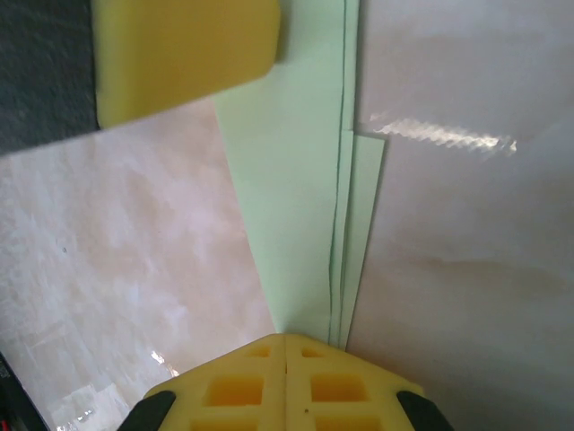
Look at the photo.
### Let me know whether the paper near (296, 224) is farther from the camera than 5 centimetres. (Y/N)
Y

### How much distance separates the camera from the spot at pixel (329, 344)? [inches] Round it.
about 3 inches

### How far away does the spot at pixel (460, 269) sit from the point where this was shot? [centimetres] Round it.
about 6 centimetres

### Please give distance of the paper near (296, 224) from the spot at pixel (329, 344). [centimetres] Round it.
about 3 centimetres

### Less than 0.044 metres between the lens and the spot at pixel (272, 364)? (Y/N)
N

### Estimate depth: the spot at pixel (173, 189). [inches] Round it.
about 4 inches

